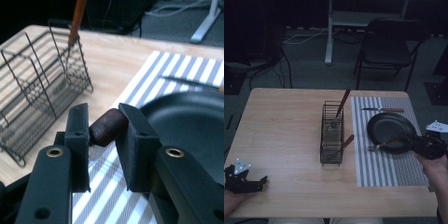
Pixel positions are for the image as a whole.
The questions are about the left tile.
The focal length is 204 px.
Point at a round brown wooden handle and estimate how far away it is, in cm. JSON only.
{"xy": [107, 127], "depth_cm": 9.0}
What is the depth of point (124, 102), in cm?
38.4
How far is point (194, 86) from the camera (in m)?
0.369
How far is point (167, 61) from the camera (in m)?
0.434
